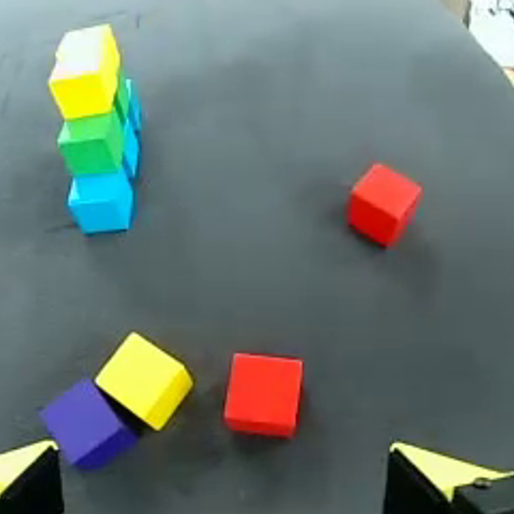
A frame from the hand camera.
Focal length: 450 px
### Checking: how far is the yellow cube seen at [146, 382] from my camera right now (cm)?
Somewhere near 19.5 cm.

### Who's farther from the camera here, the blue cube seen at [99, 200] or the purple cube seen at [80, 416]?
I'd go with the blue cube.

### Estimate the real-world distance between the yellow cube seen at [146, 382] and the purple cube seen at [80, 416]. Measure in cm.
They're about 3.4 cm apart.

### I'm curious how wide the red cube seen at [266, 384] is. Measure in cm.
I'd estimate 3.1 cm.

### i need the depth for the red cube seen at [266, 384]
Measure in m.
Approximately 0.190 m.

